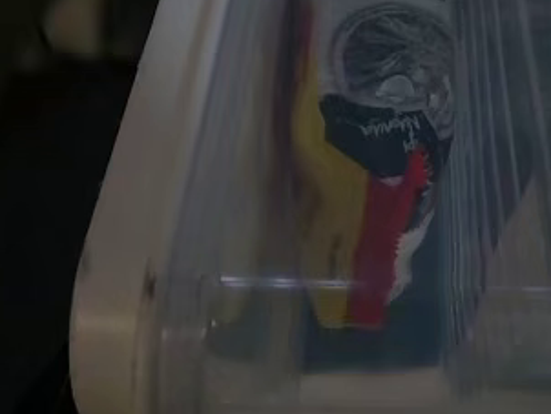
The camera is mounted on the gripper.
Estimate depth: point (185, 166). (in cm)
Roughly 7.6 cm.
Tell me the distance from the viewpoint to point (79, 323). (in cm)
I'd estimate 6.6 cm.
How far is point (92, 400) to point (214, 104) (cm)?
Around 3.5 cm.
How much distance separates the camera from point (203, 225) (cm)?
7.8 cm, roughly.
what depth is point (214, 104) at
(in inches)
Point (214, 104) sits about 3.3 in away.
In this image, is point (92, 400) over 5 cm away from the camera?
Yes.
